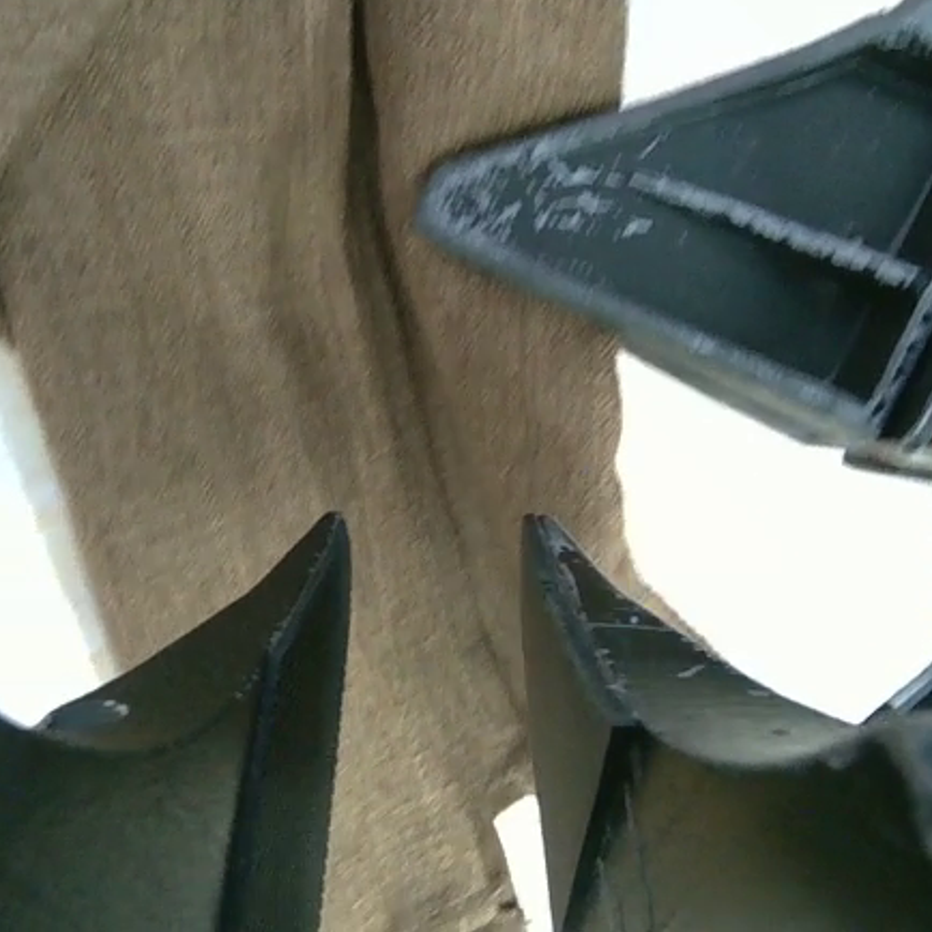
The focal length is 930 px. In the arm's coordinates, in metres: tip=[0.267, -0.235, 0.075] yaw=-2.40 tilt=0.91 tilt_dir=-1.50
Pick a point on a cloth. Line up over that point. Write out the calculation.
Cloth: pixel (190, 76)
Going straight down, the gripper lands at: (283, 476)
Gap right in the image ≈ -0.019 m
Gap up in the image ≈ 0.074 m
Image right, in the arm's axes = (cos(yaw), sin(yaw)) = (cos(-2.40), sin(-2.40)) = (-0.737, -0.675)
Image up, in the arm's axes = (-sin(yaw), cos(yaw)) = (0.675, -0.737)
Move = gap right · image right + gap up · image up = -0.019 · (-0.737, -0.675) + 0.074 · (0.675, -0.737) = (0.064, -0.042) m
Goal = tip + move = (0.267, -0.235) + (0.064, -0.042) = (0.331, -0.277) m
Length of the move = √(0.064² + (-0.042)²) = 0.077 m
Lined up before the move (within 0.02 m)? 0.077 ≥ 0.02, so no
